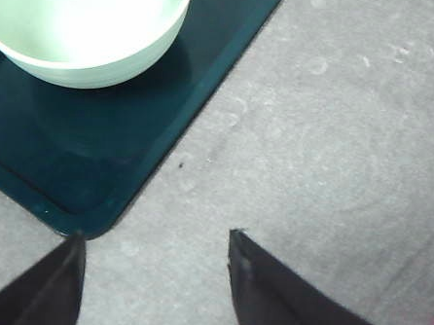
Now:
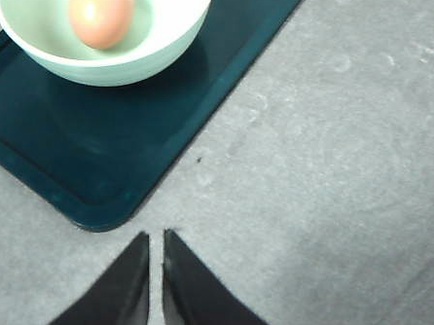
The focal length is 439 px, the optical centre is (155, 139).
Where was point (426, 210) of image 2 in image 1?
[404, 208]
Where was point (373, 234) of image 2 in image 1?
[353, 234]
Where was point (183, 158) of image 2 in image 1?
[165, 163]
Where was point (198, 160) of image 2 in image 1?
[180, 165]
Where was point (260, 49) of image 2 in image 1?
[238, 53]
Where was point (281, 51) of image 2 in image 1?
[259, 55]
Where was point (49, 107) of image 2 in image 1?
[29, 117]
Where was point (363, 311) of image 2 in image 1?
hidden
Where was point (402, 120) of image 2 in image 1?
[378, 120]
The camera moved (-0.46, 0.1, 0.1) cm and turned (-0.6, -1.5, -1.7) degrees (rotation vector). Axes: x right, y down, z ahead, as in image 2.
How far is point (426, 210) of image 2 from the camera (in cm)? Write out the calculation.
In image 1: (404, 208)
Lens distortion: small
With the camera's turn undone = (404, 208) rotated by (0.6, 1.5, 1.7) degrees = (417, 212)
Parallax in x = 417 - 426 = -9 px, too small to triangulate
Depth by eye ≈ 24.6 cm
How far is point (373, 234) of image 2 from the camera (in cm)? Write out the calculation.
In image 1: (353, 234)
Lens distortion: small
With the camera's turn undone = (353, 234) rotated by (0.6, 1.5, 1.7) degrees = (364, 236)
Parallax in x = 364 - 373 = -9 px, too small to triangulate
Depth by eye ≈ 24.3 cm
